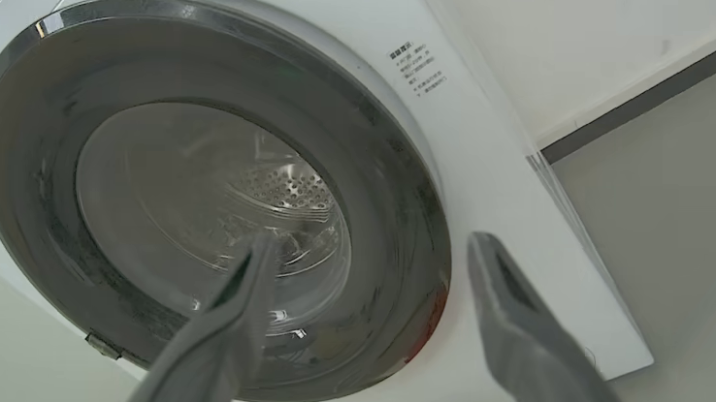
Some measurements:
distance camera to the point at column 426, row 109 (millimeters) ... 432
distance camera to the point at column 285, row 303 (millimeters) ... 585
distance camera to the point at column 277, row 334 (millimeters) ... 568
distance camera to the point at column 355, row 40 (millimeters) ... 408
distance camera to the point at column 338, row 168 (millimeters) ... 420
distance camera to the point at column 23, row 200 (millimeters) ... 496
